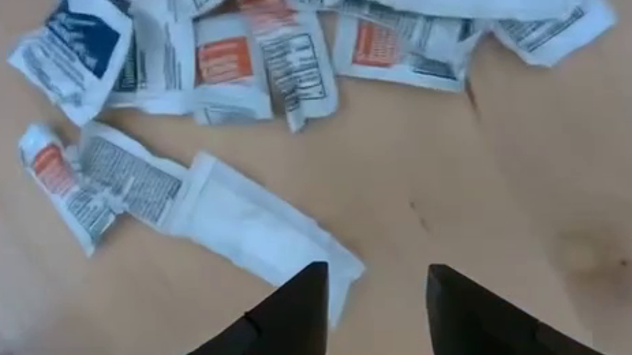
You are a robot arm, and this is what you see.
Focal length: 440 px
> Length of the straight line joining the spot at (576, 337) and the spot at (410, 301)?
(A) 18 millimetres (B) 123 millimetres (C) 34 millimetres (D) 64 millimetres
D
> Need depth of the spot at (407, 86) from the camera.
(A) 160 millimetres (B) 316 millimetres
A
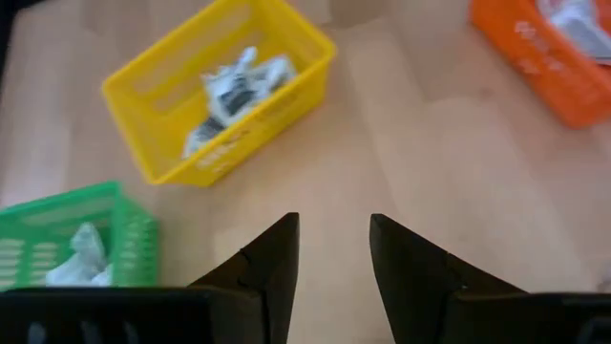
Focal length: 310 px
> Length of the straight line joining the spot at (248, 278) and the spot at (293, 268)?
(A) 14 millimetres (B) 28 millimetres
B
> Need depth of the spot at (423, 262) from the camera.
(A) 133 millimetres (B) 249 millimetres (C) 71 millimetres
C
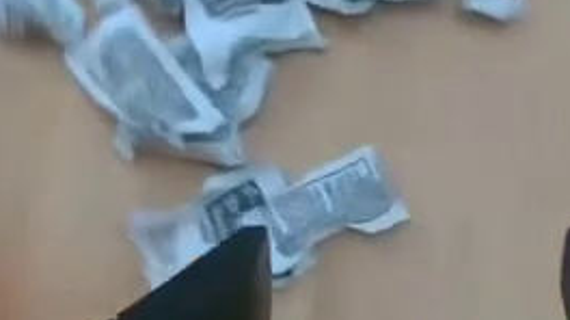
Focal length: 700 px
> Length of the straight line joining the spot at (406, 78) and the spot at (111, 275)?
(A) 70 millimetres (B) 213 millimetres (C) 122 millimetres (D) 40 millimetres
C
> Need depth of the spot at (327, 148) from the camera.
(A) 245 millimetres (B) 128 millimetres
A
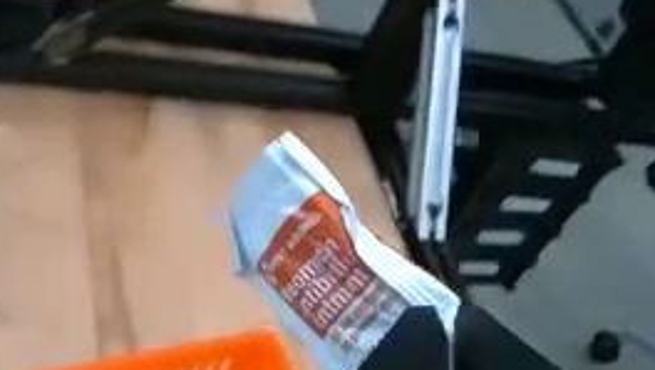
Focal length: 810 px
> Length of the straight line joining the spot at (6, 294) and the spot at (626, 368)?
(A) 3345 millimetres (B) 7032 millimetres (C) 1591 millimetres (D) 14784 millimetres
C
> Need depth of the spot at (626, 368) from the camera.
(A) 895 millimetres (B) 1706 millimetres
B
